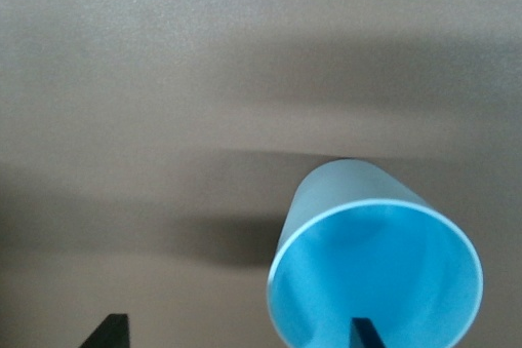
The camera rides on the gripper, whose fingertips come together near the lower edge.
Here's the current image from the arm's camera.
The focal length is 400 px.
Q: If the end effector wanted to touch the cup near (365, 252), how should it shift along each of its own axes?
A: 6.6 cm to the right, 2.3 cm up, 5.9 cm forward.
